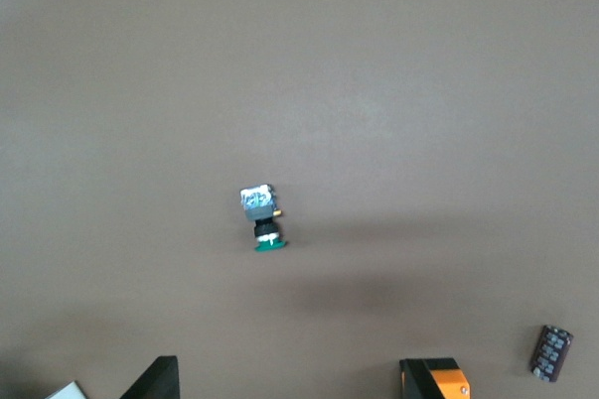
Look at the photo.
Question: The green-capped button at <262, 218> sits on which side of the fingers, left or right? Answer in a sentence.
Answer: The green-capped button at <262, 218> lies to the gripper's left.

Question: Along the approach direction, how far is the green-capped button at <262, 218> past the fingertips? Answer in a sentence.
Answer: Only counting the approach direction, the green-capped button at <262, 218> is forward of the fingertip plane by 30.3 centimetres.

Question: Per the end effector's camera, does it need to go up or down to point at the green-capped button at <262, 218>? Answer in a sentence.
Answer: To face the green-capped button at <262, 218> head-on, the arm should shift in its camera frame up.

